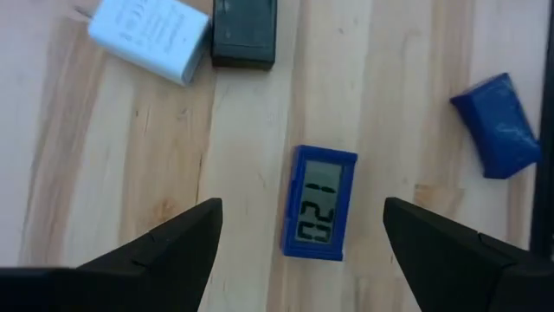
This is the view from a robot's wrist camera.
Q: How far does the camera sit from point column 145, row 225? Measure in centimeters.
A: approximately 14.9 cm
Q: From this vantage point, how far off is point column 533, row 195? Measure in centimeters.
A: approximately 19.5 cm
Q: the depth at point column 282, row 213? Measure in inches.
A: approximately 6.4 in
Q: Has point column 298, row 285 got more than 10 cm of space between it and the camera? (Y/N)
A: Y
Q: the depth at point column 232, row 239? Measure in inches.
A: approximately 6.2 in
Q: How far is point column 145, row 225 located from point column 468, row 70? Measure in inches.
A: approximately 8.8 in
